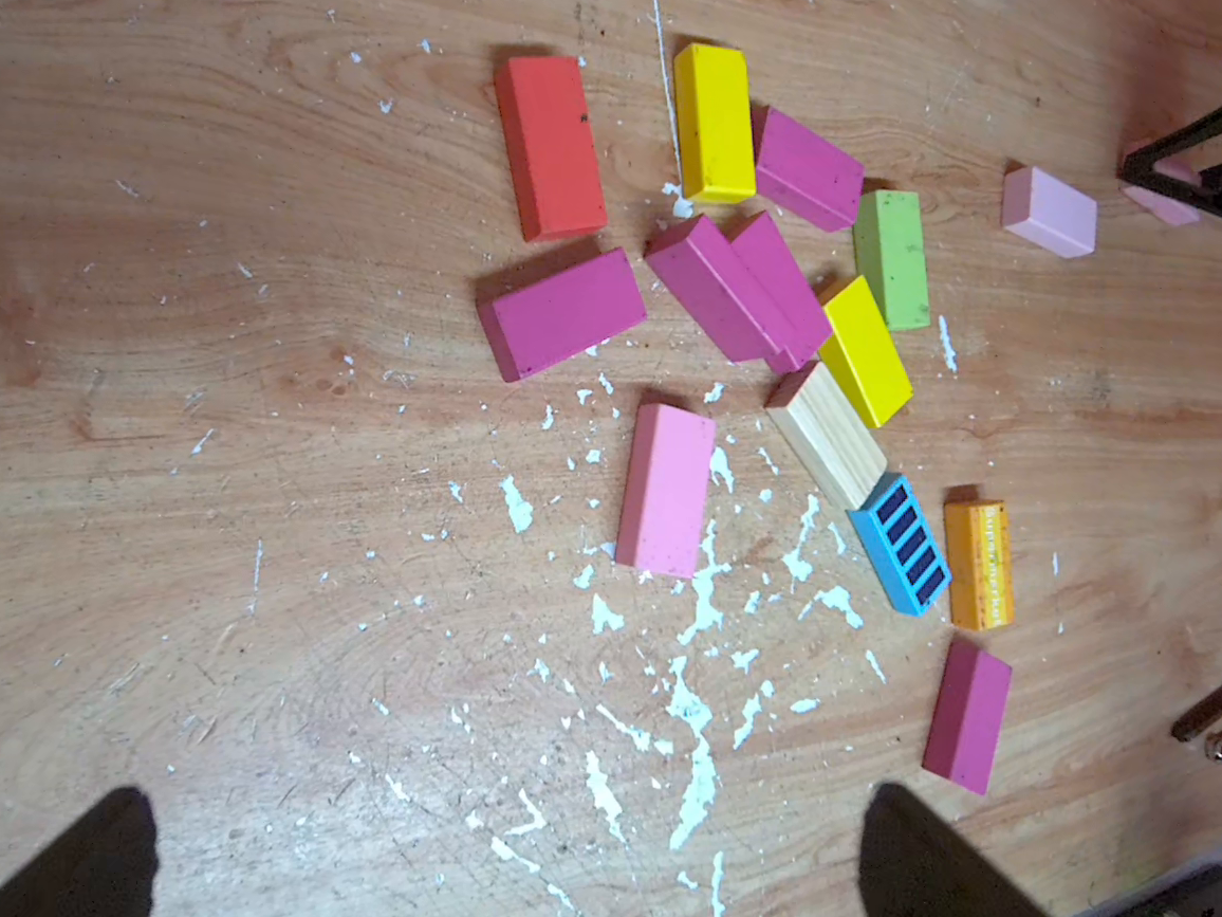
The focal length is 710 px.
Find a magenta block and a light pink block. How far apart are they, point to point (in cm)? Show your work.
Magenta block: pixel (541, 324), depth ≈ 25.2 cm
Light pink block: pixel (676, 434), depth ≈ 27.5 cm
Offset in the image plane ≈ 6.5 cm
Depth offset = 27.5 − 25.2 = 2.3 cm
Straight-line distance = √(offset in the image plane² + depth offset²) = √(6.5² + 2.3²) = 6.9 cm
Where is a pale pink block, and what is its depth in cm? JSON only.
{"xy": [1049, 214], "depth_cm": 38.1}
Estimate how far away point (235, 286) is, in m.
0.23
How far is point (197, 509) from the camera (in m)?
0.22
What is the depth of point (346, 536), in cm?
23.6
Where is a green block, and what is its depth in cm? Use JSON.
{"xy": [887, 226], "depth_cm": 32.9}
